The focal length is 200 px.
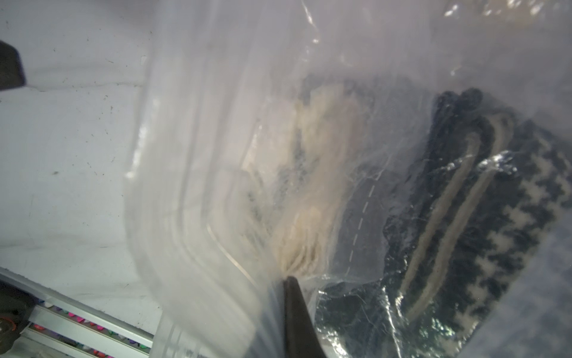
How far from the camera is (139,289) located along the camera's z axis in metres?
0.26

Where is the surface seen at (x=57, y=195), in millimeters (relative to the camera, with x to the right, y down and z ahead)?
(-270, 21, 238)

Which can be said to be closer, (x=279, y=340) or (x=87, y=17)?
(x=279, y=340)

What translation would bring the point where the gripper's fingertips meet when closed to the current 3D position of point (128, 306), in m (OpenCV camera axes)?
(-0.198, 0.104, 0.160)

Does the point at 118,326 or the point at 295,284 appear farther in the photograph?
the point at 118,326

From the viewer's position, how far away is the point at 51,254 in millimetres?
243

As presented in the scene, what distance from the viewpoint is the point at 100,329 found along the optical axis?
26.1cm

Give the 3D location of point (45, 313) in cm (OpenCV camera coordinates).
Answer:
(-29.8, 16.0, 25.0)

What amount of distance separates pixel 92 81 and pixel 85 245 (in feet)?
0.60

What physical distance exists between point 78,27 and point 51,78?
6.2 centimetres

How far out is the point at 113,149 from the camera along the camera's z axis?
241 millimetres

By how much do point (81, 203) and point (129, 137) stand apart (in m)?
0.09

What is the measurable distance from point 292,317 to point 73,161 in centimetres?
30.9

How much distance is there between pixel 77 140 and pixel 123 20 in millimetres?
142

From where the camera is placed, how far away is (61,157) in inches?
9.29

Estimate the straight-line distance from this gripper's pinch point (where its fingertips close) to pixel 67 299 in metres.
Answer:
0.33

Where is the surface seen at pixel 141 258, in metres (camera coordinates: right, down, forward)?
(-0.179, 0.096, 0.252)

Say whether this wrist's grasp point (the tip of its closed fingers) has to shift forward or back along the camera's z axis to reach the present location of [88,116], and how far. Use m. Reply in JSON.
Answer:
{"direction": "forward", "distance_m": 0.141}

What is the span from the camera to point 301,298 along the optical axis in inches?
3.13

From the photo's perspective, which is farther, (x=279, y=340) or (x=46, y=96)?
(x=46, y=96)

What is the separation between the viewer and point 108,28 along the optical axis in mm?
233

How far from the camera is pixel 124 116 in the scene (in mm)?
240

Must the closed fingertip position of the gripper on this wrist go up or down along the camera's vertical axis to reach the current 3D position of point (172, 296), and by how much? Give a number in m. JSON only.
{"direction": "down", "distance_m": 0.091}

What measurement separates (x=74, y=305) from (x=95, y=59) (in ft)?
0.93

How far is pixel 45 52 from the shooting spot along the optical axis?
0.23 meters
